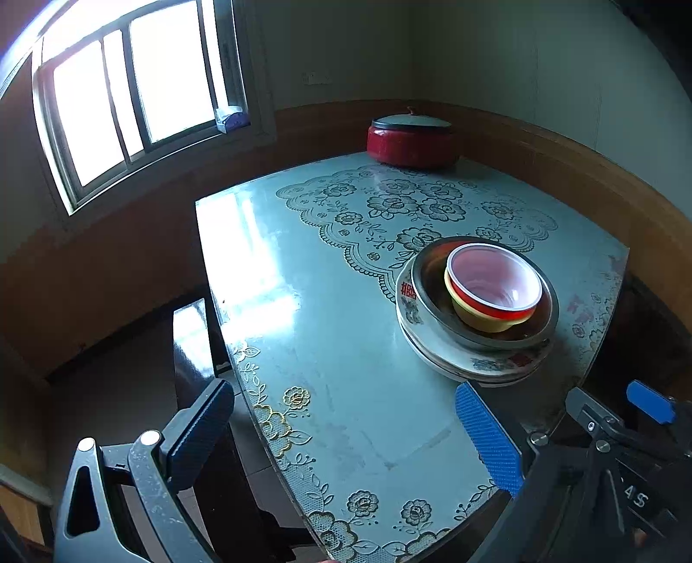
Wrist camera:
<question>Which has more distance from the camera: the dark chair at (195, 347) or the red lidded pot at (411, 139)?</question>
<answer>the dark chair</answer>
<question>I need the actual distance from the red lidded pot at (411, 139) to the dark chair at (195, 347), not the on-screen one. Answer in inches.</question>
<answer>about 37.1 in</answer>
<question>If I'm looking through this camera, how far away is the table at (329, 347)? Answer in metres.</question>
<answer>about 0.339 m</answer>
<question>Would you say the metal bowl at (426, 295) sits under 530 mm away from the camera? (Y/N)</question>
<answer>Y</answer>
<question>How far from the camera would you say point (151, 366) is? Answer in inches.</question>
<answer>about 48.8 in</answer>
